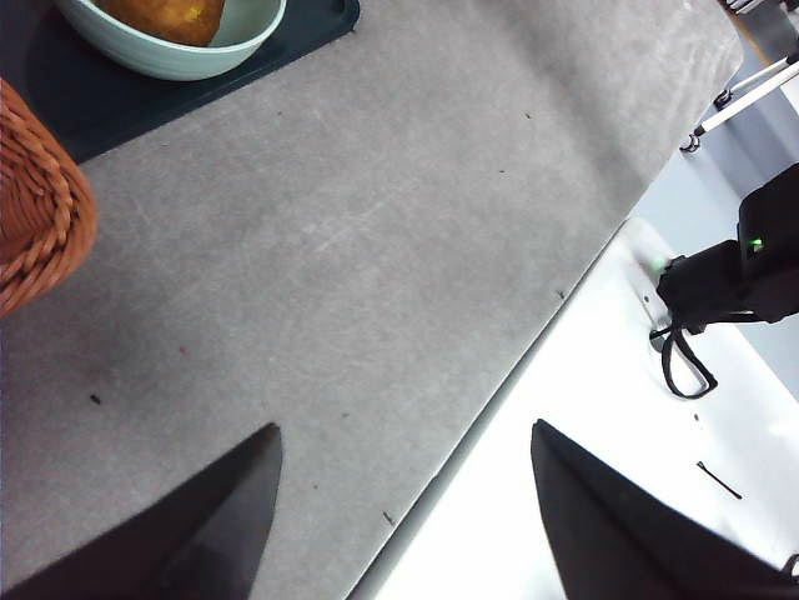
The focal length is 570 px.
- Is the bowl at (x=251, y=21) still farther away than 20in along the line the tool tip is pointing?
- nope
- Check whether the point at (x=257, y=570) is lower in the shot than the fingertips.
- Yep.
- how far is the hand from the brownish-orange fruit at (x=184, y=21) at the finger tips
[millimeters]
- The gap is 269mm.
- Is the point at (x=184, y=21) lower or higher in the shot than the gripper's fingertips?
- In the shot, the point at (x=184, y=21) appears higher than the gripper's fingertips.
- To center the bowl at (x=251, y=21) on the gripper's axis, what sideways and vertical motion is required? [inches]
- It's 3.5in left and 4.2in up.
